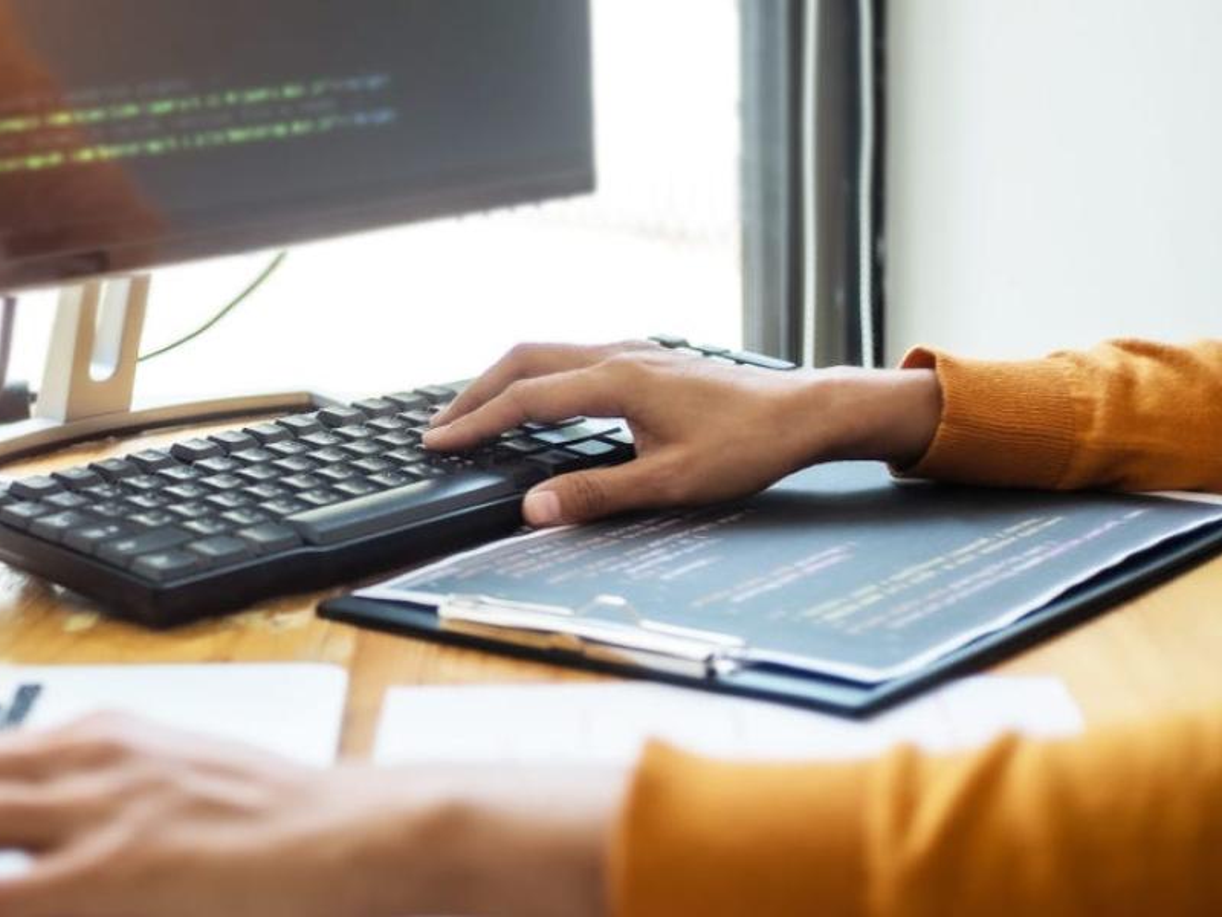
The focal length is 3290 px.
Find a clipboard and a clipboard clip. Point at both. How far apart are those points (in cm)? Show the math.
Clipboard: at (767, 676), depth ≈ 108.4 cm
Clipboard clip: at (598, 635), depth ≈ 111.9 cm
Offset in the image plane ≈ 5.4 cm
Depth offset = 111.9 - 108.4 = 3.5 cm
Total distance = √(offset in the image plane² + depth offset²) = √(5.4² + 3.5²) = 6.4 cm
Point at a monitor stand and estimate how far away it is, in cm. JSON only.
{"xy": [83, 395], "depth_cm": 149.2}
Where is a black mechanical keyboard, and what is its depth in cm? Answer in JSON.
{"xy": [278, 502], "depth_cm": 124.5}
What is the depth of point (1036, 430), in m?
1.28
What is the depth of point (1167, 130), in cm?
190.7
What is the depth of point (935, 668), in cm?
108.0
